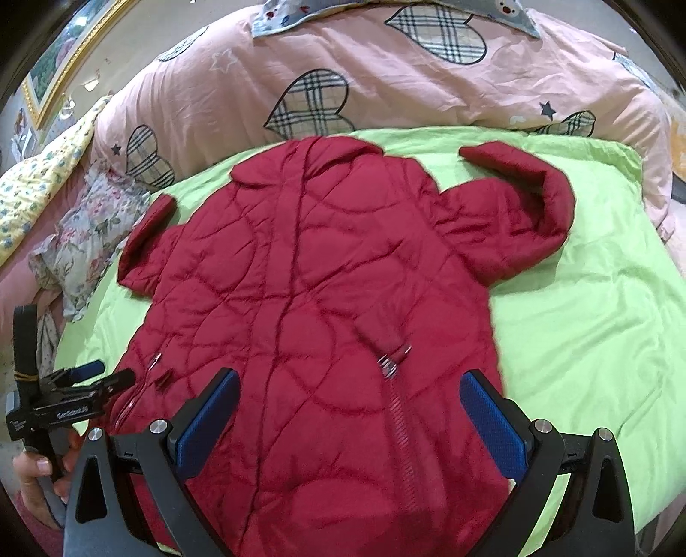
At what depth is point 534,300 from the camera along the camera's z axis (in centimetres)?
24.3

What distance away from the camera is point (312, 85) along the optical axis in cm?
42.5

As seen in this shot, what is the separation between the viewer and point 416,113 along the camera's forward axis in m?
0.460

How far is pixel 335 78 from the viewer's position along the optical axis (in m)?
0.417

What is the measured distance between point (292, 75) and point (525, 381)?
0.643 meters

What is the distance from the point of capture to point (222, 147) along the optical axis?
1.725ft

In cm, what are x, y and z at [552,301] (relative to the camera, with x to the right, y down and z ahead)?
(23.6, 1.0, 23.7)

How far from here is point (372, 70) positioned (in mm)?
408

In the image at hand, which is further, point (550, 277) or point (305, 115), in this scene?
point (305, 115)

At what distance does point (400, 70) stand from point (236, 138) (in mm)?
401

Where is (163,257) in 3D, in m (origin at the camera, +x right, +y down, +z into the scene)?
(-0.290, -0.057, 0.346)

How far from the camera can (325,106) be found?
463mm

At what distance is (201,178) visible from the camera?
540mm

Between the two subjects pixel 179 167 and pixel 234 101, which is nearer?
pixel 234 101

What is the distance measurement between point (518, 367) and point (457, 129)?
0.486 m

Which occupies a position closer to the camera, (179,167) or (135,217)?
(135,217)

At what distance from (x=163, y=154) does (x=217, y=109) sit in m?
0.217

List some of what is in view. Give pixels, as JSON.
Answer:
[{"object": "red quilted jacket", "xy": [317, 274]}, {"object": "lime green sheet", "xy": [591, 325]}, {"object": "floral pillow", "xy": [86, 239]}]
